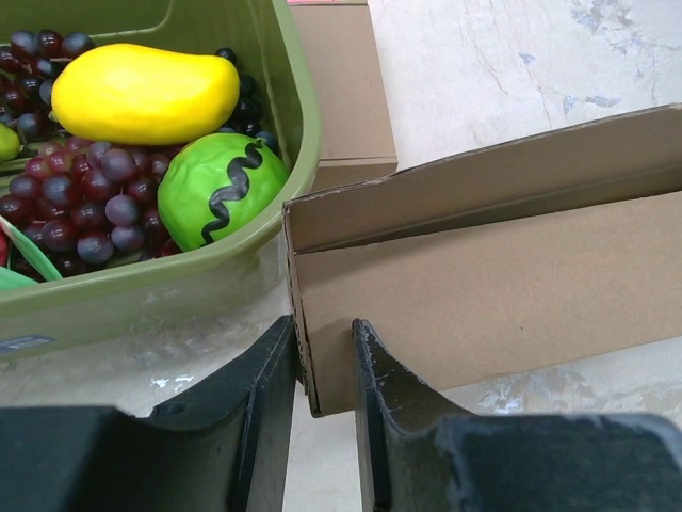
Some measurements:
width of the yellow mango @ [124, 93]:
63 mm
deeper of the paper box @ [522, 255] and the green fruit @ [226, 176]:
the green fruit
